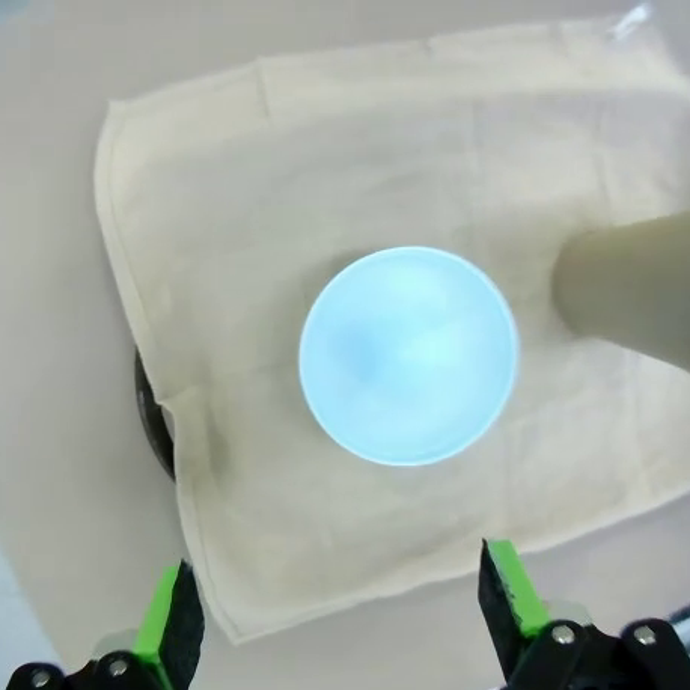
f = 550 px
### Does the blue bowl fit in 8 cm of space side to side?
No

### What's the range from the camera to the blue bowl in cm? Tell me briefly.
30.7 cm, roughly.

